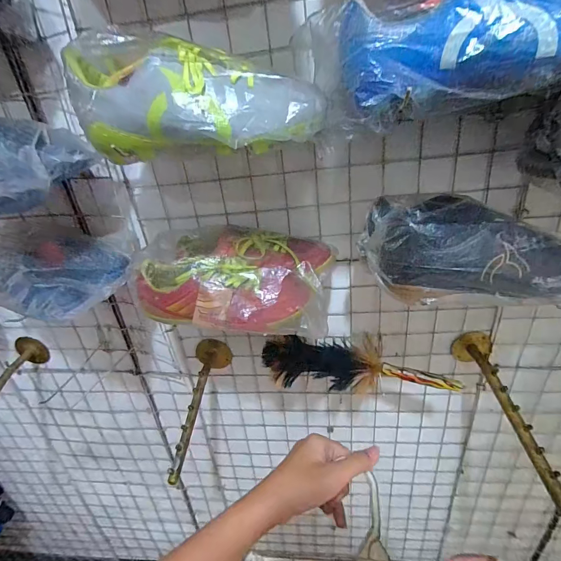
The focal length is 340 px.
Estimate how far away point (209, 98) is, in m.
0.279
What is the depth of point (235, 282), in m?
0.403
